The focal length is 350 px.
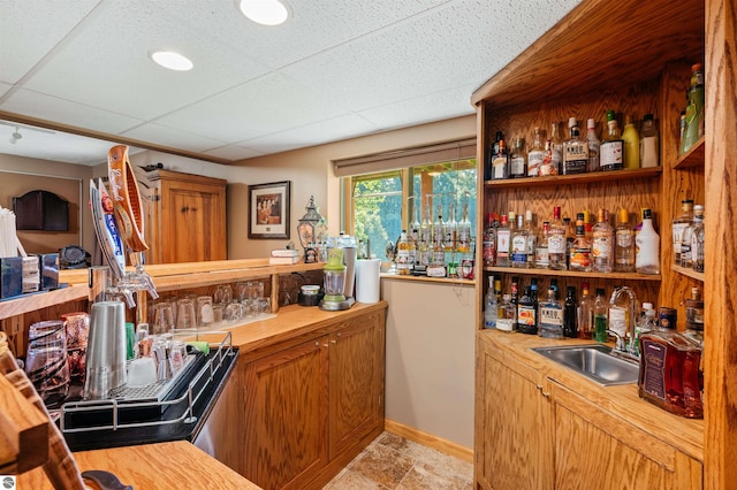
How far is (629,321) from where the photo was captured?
5.46 ft

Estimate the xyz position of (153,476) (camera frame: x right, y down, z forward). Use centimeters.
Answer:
(-46, 50, 75)

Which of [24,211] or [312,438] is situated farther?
[24,211]

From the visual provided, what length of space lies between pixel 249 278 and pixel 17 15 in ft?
4.86

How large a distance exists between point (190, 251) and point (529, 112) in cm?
307

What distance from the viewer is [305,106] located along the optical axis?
86.0 inches

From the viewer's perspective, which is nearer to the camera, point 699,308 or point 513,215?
point 699,308

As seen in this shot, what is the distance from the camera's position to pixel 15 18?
1322 millimetres

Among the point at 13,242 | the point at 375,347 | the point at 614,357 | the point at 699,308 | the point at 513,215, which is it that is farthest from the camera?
the point at 375,347

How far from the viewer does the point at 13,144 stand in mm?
3498

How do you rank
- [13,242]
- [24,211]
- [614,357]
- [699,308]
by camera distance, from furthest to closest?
[24,211]
[614,357]
[699,308]
[13,242]

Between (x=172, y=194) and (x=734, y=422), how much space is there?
367 cm

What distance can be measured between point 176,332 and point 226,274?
375 mm

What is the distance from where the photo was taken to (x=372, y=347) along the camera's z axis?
8.16 ft

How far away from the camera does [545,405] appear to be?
1.49 m

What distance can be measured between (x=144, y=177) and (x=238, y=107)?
64.7 inches

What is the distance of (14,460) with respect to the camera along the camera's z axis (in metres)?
0.25

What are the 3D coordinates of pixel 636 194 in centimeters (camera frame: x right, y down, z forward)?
(132, -25, 172)

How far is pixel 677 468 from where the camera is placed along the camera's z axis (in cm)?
99

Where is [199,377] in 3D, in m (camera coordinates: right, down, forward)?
(-0.56, 0.44, 1.16)

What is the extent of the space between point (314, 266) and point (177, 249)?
5.30ft

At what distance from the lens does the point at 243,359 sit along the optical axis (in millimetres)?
1565

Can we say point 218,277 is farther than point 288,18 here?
Yes
